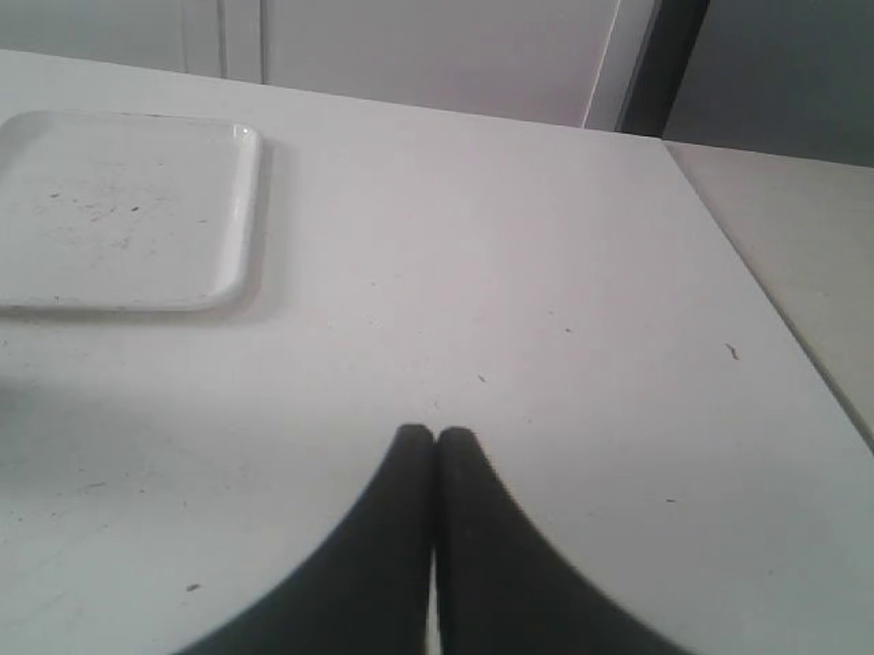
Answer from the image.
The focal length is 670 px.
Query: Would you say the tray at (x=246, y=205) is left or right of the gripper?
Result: Left
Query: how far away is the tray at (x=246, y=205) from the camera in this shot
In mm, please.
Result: 499 millimetres
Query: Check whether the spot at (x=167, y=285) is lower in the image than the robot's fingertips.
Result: No
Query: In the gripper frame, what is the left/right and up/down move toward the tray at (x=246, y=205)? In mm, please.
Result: Left by 134 millimetres, down by 37 millimetres
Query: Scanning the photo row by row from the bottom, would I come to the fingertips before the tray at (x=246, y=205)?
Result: Yes
